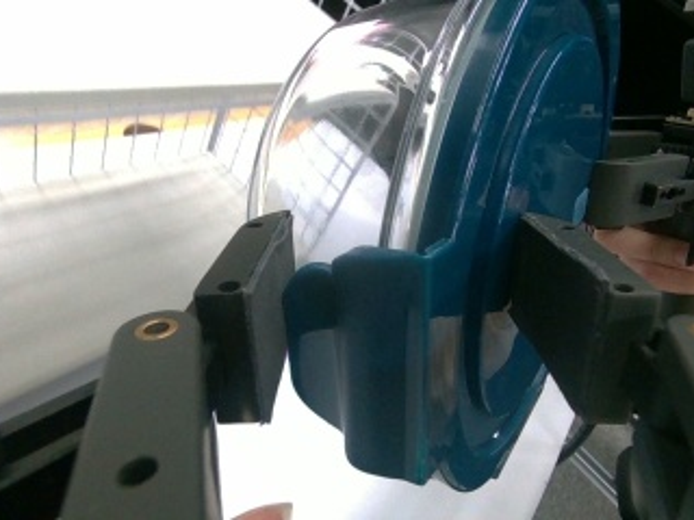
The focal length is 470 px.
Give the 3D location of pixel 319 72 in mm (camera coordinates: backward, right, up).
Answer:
(-144, -8, 57)

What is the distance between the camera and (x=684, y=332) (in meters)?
0.069

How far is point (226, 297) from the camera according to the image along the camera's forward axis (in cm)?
8.0

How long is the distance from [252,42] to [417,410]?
664mm

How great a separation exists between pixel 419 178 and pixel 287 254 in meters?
0.035

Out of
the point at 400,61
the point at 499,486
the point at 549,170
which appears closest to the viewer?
the point at 400,61

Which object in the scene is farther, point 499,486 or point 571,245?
point 499,486

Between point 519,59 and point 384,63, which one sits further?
point 384,63

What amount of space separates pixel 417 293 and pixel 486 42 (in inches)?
2.06

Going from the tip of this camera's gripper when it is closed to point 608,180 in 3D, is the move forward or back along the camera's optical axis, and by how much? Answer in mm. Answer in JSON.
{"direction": "forward", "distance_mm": 52}

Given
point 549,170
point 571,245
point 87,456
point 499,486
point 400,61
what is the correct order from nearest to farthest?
1. point 87,456
2. point 571,245
3. point 400,61
4. point 549,170
5. point 499,486

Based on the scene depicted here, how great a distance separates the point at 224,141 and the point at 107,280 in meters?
0.240

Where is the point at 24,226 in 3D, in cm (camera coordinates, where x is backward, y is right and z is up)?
(-34.3, -22.5, 2.4)

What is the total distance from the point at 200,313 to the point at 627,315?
0.072 meters

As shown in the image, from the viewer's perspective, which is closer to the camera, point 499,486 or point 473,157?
point 473,157

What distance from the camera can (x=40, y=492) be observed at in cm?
6.6

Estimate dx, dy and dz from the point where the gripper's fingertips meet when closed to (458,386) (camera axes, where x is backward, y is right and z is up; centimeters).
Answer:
(-0.6, 1.6, -3.5)

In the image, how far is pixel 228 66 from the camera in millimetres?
575

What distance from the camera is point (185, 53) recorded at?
552 mm

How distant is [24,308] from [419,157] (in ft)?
1.009

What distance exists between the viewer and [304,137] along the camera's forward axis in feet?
0.459

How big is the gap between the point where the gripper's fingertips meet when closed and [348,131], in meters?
0.034

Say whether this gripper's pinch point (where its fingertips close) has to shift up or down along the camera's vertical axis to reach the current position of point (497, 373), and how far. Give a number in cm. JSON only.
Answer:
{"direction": "down", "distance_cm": 3.8}

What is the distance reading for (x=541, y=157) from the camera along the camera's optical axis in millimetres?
133

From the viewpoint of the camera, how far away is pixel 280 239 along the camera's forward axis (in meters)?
0.102

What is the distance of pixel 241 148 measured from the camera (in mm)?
537

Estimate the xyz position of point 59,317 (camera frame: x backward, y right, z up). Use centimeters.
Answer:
(-31.2, -18.4, -3.7)
